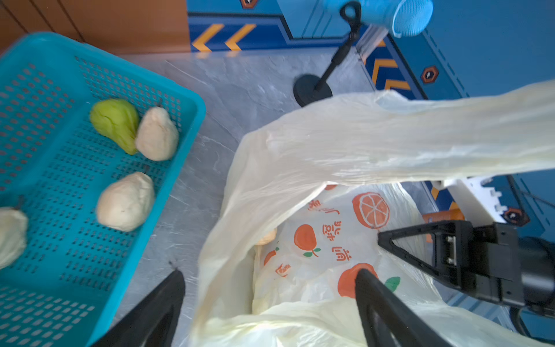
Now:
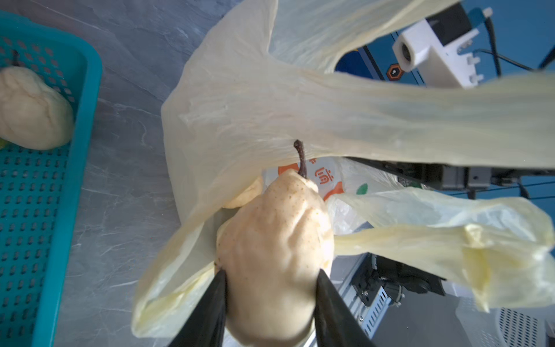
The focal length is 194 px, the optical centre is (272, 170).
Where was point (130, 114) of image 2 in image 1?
[211, 145]
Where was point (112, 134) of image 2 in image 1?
[196, 157]
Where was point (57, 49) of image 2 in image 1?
[181, 99]
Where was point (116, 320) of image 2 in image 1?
hidden
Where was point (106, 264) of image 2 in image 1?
[167, 257]
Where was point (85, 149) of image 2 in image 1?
[180, 167]
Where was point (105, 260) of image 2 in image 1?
[167, 253]
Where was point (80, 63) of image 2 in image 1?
[192, 108]
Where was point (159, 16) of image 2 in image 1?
[247, 76]
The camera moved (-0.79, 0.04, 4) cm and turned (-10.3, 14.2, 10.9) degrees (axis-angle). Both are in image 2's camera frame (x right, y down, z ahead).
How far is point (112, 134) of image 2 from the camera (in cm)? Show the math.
Same point in image 1: (196, 157)
Lens distortion: small
Without the rotation = (196, 157) rotated by (10.3, -14.2, -10.9) degrees = (126, 139)
Disparity in x = 126 - 112 = 14 px
Pixels from centre = 126 - 272 = -146 px
Depth = (focal length * move right - pixels from centre * move ahead) / disparity = (194 * (-0.79) - (-146) * 4) / 14 = (-153.26 - (-584)) / 14 = 430.74 / 14 = 30.8 cm
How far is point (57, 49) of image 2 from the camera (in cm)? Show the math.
Same point in image 1: (181, 99)
Lens distortion: small, but non-square pixels can throw off triangulation
Depth by eye ~ 21.7 cm
